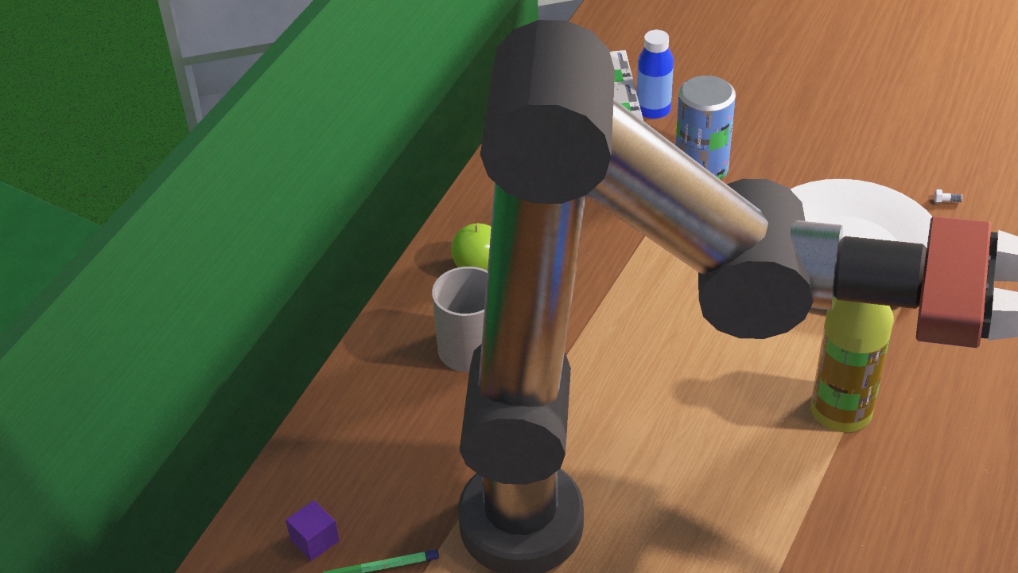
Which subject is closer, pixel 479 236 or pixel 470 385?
pixel 470 385

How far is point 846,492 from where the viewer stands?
1.46 metres

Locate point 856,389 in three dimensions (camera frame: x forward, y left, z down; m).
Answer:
(1.464, -0.347, 0.103)

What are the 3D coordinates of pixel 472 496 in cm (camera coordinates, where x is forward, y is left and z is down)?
(142.6, 3.5, 20.4)

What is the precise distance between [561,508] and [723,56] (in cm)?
80.3

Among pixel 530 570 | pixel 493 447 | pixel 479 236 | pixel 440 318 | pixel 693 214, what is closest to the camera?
pixel 693 214

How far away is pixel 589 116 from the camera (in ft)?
3.33

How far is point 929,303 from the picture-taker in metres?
1.16

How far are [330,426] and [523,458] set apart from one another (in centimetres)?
32.5

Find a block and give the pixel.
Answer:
(312,530)

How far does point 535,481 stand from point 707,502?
0.23 metres

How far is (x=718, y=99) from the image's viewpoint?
1713 mm

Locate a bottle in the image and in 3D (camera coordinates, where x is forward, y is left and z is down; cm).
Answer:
(850, 364), at (144.0, -33.5, 7.7)

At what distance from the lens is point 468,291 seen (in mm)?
1601

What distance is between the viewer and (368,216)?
205.2 cm

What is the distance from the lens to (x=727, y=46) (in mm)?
1989

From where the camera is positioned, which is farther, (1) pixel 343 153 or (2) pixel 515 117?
(1) pixel 343 153

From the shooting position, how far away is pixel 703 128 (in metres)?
1.73

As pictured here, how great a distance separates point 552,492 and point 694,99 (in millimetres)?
562
